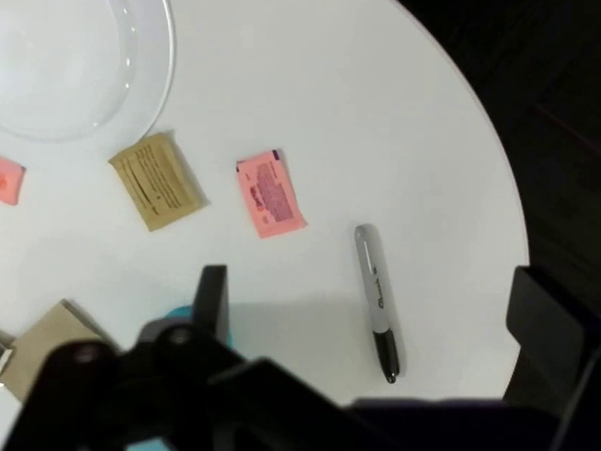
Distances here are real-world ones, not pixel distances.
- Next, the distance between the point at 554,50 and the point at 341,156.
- Roughly 891 mm.
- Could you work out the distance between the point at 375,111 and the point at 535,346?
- Roughly 227 mm.
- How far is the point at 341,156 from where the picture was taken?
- Roughly 359 mm.
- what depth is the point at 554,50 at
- Roughly 1057 mm.
